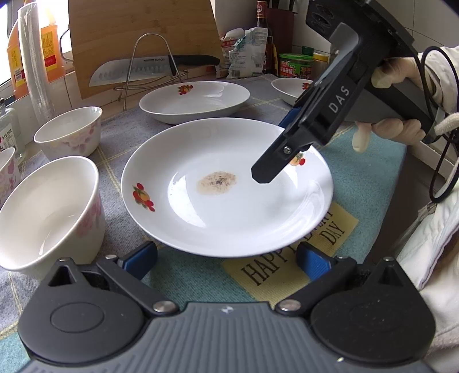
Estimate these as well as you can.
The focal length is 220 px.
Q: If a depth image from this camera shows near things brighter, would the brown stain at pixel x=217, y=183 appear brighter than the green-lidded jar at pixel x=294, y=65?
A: yes
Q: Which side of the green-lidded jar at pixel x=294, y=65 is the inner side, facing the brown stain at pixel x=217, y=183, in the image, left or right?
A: left
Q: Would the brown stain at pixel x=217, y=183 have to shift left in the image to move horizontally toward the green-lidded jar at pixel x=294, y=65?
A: no
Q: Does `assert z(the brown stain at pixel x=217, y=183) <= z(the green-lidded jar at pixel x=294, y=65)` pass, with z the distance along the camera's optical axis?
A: yes
